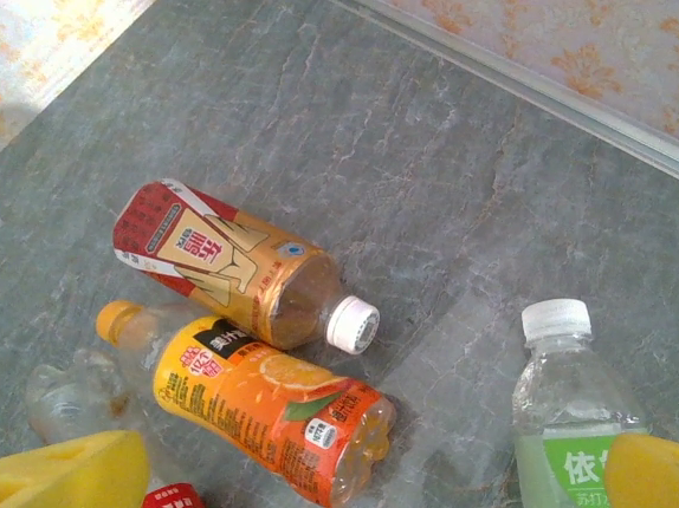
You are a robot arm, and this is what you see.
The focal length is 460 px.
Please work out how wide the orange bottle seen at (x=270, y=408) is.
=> 5.3 cm.
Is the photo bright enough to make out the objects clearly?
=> Yes, it's well lit
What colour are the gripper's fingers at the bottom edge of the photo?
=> Yellow
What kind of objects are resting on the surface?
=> Plastic drink bottles
